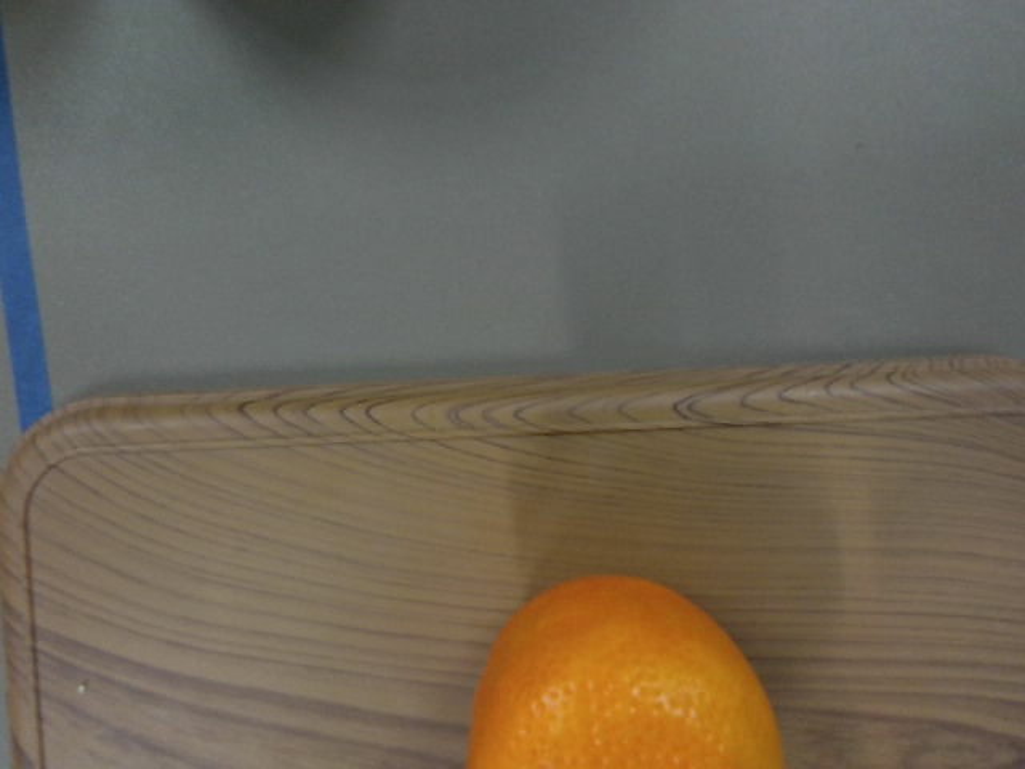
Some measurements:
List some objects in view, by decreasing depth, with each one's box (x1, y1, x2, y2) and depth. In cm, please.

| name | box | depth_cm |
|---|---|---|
| blue tape strip | [0, 26, 51, 429] | 21.1 |
| brown wooden tray | [2, 357, 1025, 769] | 19.9 |
| orange fruit | [468, 575, 785, 769] | 15.2 |

